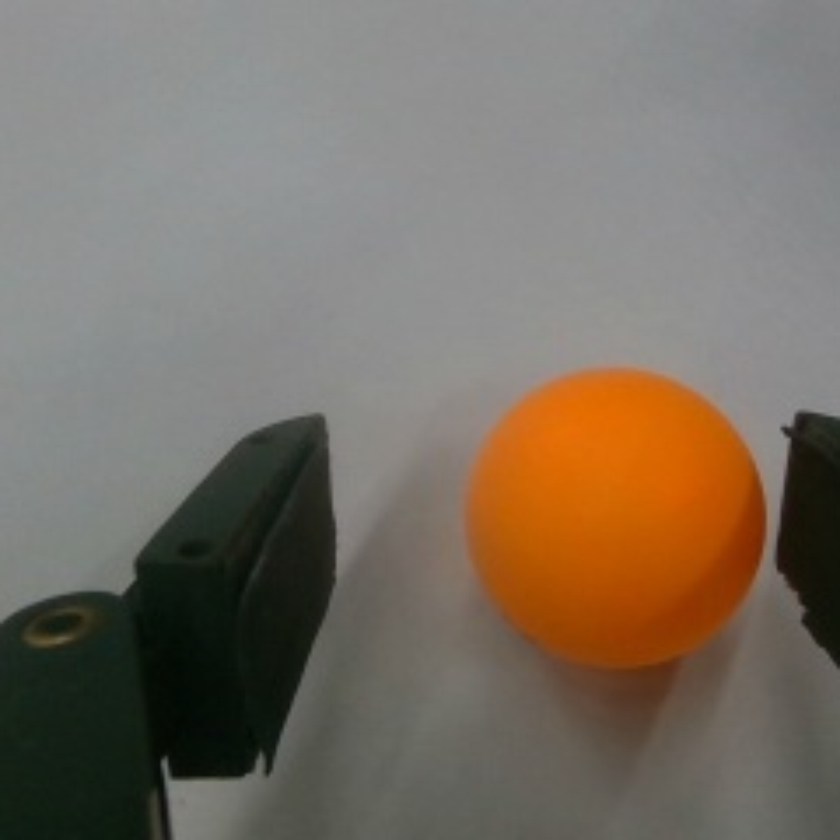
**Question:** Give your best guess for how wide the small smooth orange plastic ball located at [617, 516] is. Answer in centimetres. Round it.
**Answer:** 4

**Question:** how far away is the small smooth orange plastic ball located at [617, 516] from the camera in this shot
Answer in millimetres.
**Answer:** 88

